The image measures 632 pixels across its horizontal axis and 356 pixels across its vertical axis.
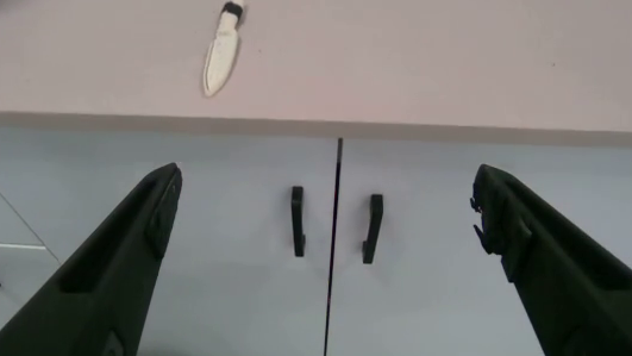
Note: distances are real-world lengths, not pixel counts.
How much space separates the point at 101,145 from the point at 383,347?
567mm

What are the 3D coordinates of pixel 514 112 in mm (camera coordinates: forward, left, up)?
(327, -163, 54)

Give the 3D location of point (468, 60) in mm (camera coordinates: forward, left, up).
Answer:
(367, -141, 109)

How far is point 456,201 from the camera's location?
396 millimetres

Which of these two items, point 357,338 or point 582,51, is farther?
point 357,338

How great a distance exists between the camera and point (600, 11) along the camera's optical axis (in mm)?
413

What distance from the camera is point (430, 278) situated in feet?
1.68

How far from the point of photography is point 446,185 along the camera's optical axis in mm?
378

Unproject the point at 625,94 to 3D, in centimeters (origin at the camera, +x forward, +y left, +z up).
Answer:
(34.0, -26.3, 7.1)

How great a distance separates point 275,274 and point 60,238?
11.38 inches

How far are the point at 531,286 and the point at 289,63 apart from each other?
30.9 centimetres

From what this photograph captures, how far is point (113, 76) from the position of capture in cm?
35.4

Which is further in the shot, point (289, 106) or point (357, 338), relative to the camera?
point (357, 338)

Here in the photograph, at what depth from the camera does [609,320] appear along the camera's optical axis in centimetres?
7.1

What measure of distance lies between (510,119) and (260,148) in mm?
212

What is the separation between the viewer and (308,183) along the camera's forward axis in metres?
0.39

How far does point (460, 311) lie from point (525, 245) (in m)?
0.53

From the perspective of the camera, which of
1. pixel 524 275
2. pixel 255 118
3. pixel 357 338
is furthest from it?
pixel 357 338

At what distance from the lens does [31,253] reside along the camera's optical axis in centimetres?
53.4

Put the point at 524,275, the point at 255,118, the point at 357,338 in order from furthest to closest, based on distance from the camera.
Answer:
the point at 357,338 → the point at 255,118 → the point at 524,275

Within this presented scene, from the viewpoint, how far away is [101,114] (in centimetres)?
32.5

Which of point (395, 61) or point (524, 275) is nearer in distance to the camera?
point (524, 275)

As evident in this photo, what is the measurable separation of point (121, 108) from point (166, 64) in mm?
65
